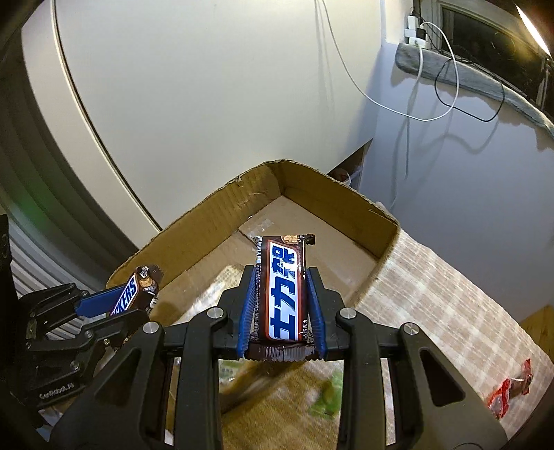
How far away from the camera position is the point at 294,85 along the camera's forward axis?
294mm

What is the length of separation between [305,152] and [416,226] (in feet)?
1.767

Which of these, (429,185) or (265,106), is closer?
(265,106)

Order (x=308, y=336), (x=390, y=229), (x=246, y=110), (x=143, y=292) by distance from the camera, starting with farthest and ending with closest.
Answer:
(x=246, y=110) → (x=390, y=229) → (x=143, y=292) → (x=308, y=336)

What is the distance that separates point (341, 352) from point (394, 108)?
25.01 inches

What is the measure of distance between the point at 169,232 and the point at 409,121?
0.625 metres

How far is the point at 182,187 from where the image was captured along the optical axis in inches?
10.31

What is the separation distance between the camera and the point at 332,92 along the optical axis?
36.4 centimetres

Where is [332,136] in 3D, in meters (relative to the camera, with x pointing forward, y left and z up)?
(0.446, -0.121, 0.186)

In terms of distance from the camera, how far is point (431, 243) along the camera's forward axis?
25.12 inches

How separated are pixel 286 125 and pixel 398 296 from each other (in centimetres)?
30.2

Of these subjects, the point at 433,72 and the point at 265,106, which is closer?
the point at 265,106

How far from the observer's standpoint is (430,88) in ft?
1.176

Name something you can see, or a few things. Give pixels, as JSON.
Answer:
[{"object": "red wrapper", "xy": [509, 395]}]

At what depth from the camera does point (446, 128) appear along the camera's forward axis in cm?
39.4

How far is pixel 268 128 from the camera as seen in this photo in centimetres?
31.2

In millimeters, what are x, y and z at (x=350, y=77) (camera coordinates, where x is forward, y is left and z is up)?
(368, -156, 306)

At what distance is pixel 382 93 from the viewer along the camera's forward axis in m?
0.480
